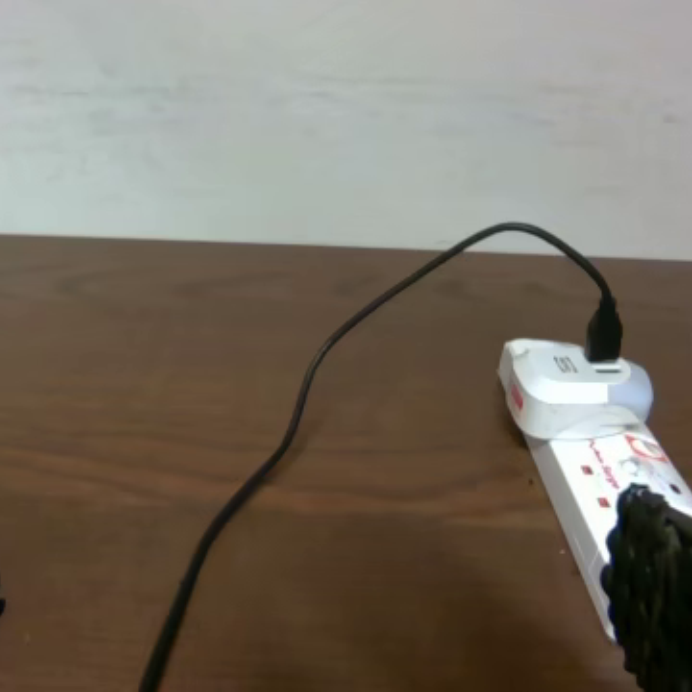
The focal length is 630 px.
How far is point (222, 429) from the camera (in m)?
0.382
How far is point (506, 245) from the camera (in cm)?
61.1
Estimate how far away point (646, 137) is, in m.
0.551
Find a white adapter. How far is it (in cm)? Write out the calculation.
Pixel: (575, 400)
Edge pixels: (548, 495), (659, 446)
Apparent size = √((659 - 548)² + (495 - 446)²) = 121 px
Real size ≈ 6.6 cm
Distance = focal length · real size / apparent size = 630 · 6.6 / 121 = 34.4 cm
